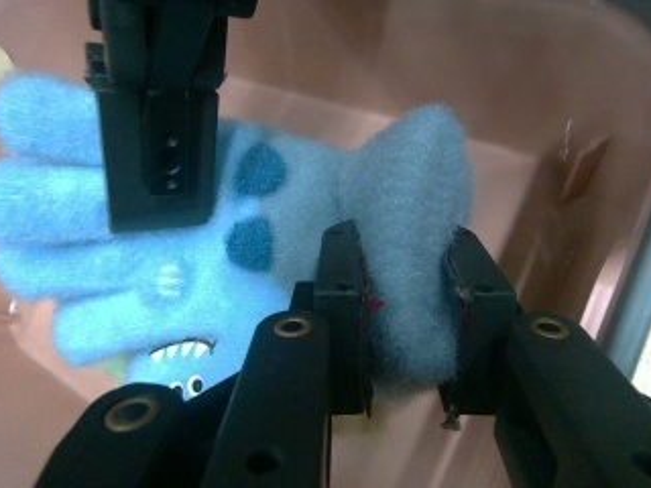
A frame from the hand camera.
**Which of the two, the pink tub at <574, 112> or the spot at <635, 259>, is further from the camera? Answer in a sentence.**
It's the pink tub at <574, 112>.

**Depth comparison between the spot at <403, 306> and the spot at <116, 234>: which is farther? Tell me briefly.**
Probably the spot at <116, 234>.

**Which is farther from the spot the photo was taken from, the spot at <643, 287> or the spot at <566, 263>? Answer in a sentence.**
The more distant is the spot at <566, 263>.

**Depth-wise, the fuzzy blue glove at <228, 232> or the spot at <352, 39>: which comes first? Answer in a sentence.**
The fuzzy blue glove at <228, 232> sits closer.

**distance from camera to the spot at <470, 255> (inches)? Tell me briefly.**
Approximately 3.3 in.

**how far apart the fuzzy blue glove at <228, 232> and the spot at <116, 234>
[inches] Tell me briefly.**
1.3 in or so.

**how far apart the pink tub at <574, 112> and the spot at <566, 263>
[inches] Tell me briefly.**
About 2.1 in.

